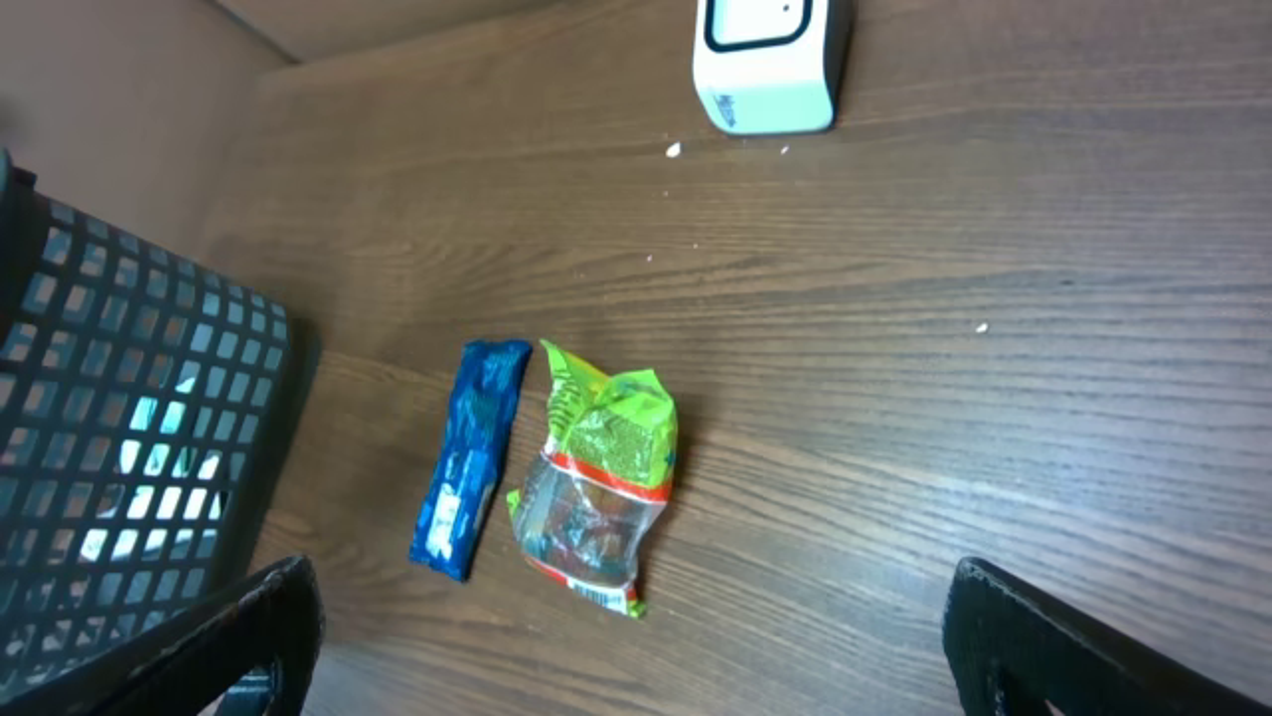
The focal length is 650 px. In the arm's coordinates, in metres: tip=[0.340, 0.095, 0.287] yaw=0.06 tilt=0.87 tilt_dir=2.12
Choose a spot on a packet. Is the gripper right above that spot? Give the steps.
Packet: pixel (589, 504)
Spot straight below the gripper: (901, 570)
Error right in the picture ≈ -0.173 m
Error up in the picture ≈ 0.038 m
Picture right, in the arm's axes = (cos(yaw), sin(yaw)) = (cos(0.06), sin(0.06)) = (0.998, 0.060)
Picture up, in the arm's axes = (-sin(yaw), cos(yaw)) = (-0.060, 0.998)
Move = error right * picture right + error up * picture up = -0.173 * (0.998, 0.060) + 0.038 * (-0.060, 0.998) = (-0.175, 0.028) m
Target = tip + move = (0.340, 0.095) + (-0.175, 0.028) = (0.165, 0.123) m
Length of the move = sqrt((-0.175)^2 + 0.028^2) = 0.177 m
Lined up (within 0.02 m)? 0.177 >= 0.02, so no
